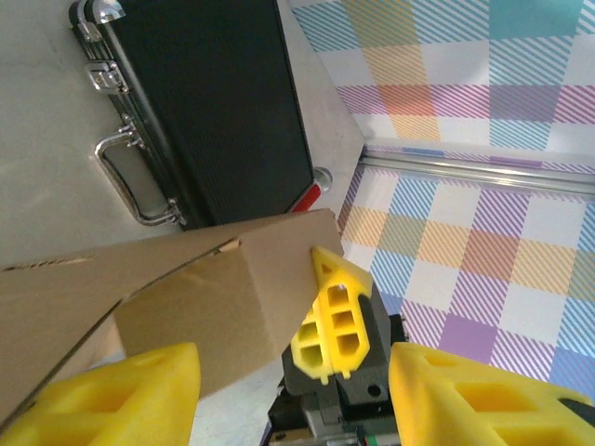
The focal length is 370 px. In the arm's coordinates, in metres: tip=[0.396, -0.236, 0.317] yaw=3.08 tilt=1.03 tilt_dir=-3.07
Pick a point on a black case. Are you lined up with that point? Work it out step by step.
Black case: pixel (219, 102)
Going straight down, the gripper lands at: (193, 320)
Offset right in the image ≈ 0.219 m
Offset up in the image ≈ 0.059 m
Image right, in the arm's axes = (cos(yaw), sin(yaw)) = (cos(3.08), sin(3.08)) = (-0.998, 0.062)
Image up, in the arm's axes = (-sin(yaw), cos(yaw)) = (-0.062, -0.998)
Move = offset right · image right + offset up · image up = 0.219 · (-0.998, 0.062) + 0.059 · (-0.062, -0.998) = (-0.222, -0.045) m
New position = tip + move = (0.396, -0.236) + (-0.222, -0.045) = (0.174, -0.281) m
Distance to move = √((-0.222)² + (-0.045)²) = 0.227 m
Lined up (within 0.02 m)? 0.227 ≥ 0.02, so no
